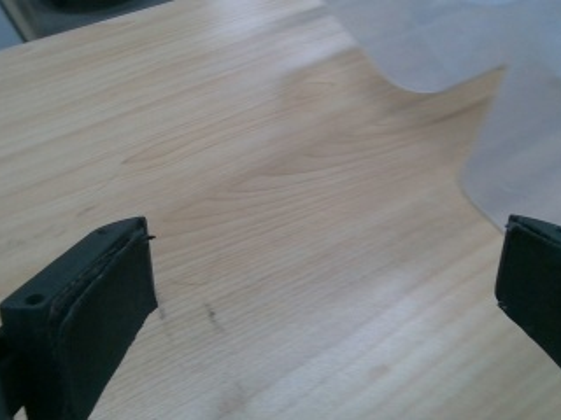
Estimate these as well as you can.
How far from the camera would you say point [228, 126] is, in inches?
About 10.7 inches.
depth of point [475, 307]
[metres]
About 0.185 metres.
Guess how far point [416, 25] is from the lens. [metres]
About 0.316 metres.
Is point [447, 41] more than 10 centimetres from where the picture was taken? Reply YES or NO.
YES.
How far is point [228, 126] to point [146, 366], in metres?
About 0.165 metres.
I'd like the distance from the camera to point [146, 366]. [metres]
About 0.184 metres.
